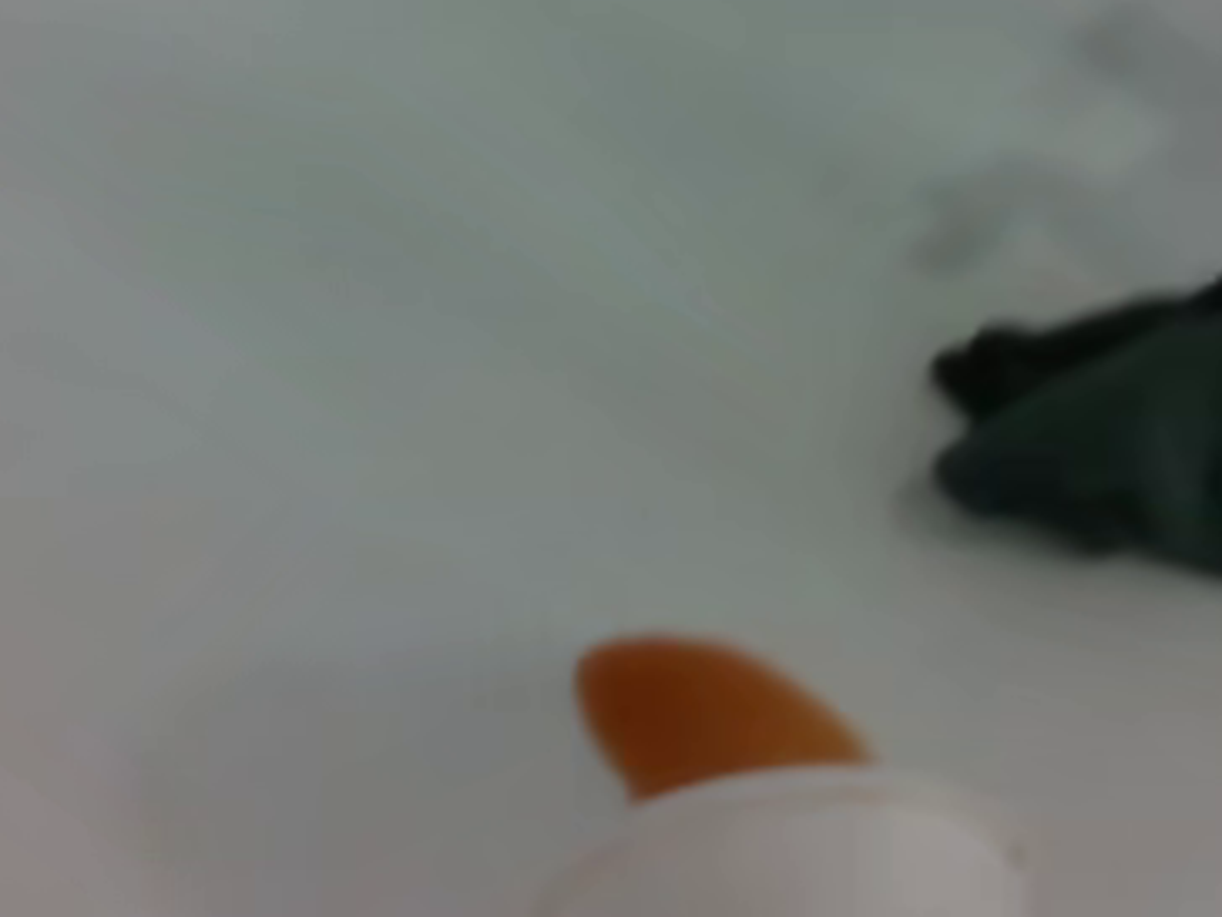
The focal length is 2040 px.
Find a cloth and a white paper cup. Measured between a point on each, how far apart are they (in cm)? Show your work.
Cloth: pixel (1186, 431), depth ≈ 43.7 cm
White paper cup: pixel (777, 901), depth ≈ 27.3 cm
Gap in the image plane ≈ 11.5 cm
Depth gap = 43.7 - 27.3 = 16.4 cm
Distance = √(gap in the image plane² + depth gap²) = √(11.5² + 16.4²) = 20.0 cm
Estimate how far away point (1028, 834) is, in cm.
37.0
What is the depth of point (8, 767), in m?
0.327
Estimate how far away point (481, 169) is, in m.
0.486
